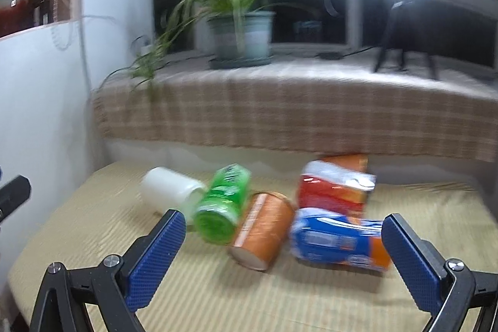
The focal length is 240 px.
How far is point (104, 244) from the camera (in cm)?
27.6
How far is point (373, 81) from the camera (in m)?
0.35
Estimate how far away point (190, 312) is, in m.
0.21
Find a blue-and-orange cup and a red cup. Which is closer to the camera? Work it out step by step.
Blue-and-orange cup: pixel (339, 240), depth ~ 24.5 cm
Red cup: pixel (335, 188), depth ~ 30.6 cm
Compare the depths: 24.5 < 30.6
Closer to the camera: blue-and-orange cup
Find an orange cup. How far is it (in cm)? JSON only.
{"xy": [262, 231], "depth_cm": 26.3}
